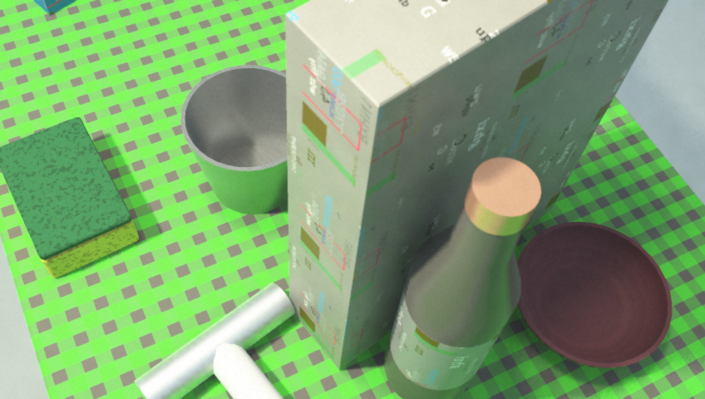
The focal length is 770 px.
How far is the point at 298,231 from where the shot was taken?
0.431 meters

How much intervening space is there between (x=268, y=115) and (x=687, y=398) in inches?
14.15

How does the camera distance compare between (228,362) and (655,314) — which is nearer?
(228,362)

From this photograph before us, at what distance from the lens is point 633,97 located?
1817mm

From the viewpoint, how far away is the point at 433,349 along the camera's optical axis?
426 mm

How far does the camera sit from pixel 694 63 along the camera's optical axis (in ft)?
6.187

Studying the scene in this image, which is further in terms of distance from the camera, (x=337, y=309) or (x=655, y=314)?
(x=655, y=314)

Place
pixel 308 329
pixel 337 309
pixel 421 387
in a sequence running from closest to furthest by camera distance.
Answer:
pixel 337 309 < pixel 421 387 < pixel 308 329

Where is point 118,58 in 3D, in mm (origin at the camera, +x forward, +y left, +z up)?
(651, 198, 119)

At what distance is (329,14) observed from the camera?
0.974ft

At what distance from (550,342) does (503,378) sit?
0.138ft

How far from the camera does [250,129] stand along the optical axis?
596 millimetres

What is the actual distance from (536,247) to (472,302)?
0.192m

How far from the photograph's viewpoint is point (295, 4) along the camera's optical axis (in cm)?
69.6

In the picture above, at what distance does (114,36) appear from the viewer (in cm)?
66.3

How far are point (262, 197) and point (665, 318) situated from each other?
0.960ft

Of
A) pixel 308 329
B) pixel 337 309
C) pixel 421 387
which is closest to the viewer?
pixel 337 309

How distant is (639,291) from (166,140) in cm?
37.6

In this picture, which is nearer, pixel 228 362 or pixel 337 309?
pixel 337 309

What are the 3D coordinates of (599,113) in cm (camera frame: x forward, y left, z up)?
(48.6, -15.6, 5.4)

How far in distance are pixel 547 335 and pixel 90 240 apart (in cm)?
32.3

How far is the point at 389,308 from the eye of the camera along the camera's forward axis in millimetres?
492

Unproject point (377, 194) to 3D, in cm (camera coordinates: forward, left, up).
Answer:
(33.5, -1.1, 0.2)
